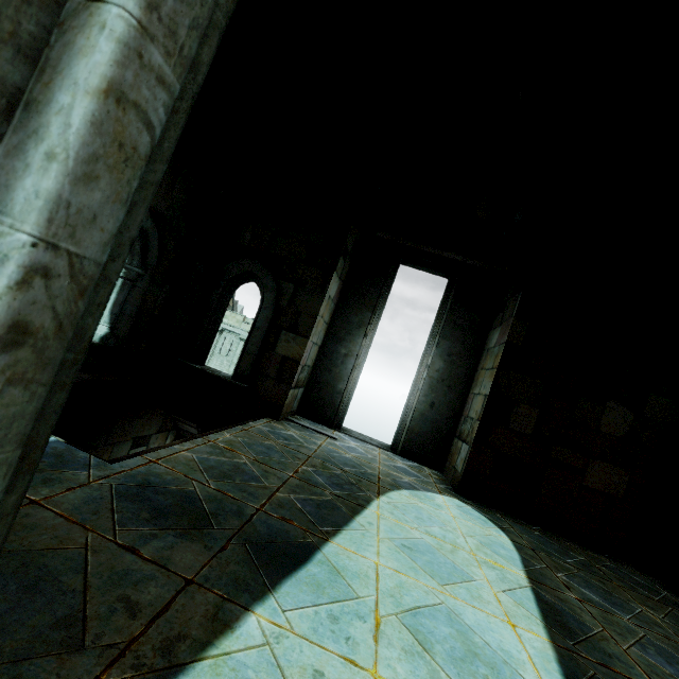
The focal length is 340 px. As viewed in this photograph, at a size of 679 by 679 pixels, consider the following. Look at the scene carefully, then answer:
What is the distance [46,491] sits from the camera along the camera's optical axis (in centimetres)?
189

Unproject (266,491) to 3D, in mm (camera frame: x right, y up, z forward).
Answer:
(-623, -1305, 2910)

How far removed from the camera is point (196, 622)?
1428 mm

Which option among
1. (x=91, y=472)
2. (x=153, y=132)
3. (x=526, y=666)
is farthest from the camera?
(x=91, y=472)

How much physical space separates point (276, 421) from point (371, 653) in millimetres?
4273

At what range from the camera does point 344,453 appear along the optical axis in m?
5.23

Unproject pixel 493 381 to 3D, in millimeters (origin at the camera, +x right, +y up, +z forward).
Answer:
(2479, -673, 5453)

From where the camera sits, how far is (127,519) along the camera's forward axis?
191cm

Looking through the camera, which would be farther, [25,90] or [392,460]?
[392,460]

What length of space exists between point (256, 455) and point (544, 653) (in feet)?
9.14

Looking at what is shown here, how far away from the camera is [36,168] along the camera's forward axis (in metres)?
0.48

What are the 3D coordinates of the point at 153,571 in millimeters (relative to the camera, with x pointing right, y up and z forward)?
(-883, -1100, 1610)

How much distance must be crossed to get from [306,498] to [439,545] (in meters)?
1.30

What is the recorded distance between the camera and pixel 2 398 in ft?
1.69

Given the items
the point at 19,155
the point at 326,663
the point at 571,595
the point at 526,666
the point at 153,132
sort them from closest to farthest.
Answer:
the point at 19,155 < the point at 153,132 < the point at 326,663 < the point at 526,666 < the point at 571,595

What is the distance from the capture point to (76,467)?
223 centimetres

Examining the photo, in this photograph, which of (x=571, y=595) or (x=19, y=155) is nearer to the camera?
(x=19, y=155)

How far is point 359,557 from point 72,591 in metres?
1.68

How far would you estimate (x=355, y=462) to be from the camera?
498cm

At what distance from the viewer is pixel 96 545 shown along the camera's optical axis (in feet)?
5.37

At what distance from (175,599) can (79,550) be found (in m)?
0.52

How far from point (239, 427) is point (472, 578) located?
313 cm

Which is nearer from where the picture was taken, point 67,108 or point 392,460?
point 67,108
